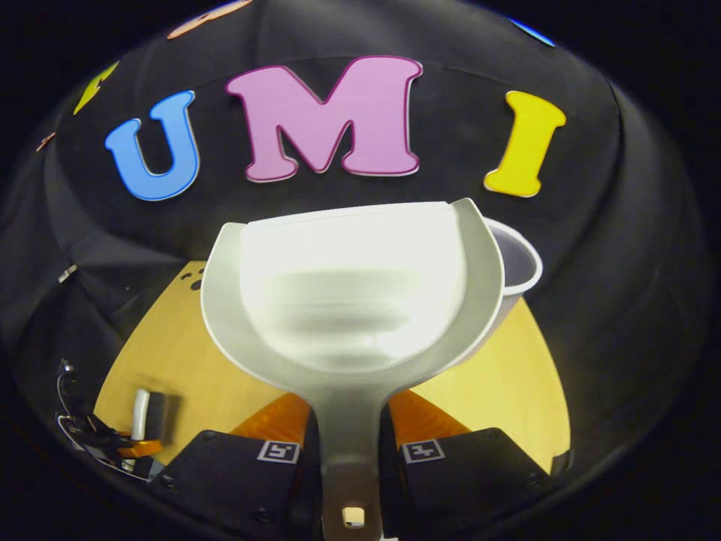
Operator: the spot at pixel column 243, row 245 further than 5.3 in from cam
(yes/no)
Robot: yes
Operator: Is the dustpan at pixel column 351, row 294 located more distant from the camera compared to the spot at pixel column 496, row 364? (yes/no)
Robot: no
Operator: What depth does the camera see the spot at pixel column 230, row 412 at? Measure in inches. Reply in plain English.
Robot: Roughly 8.7 in from the viewpoint.
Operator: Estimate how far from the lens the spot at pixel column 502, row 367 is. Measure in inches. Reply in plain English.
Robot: 10.6 in.
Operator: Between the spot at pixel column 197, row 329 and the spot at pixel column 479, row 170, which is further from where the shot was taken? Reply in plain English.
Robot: The spot at pixel column 197, row 329 sits farther back.
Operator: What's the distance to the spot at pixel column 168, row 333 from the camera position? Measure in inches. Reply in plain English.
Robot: Roughly 12.7 in.
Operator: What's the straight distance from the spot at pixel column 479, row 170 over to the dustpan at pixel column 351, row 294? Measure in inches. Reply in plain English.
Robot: That's roughly 10.1 in.
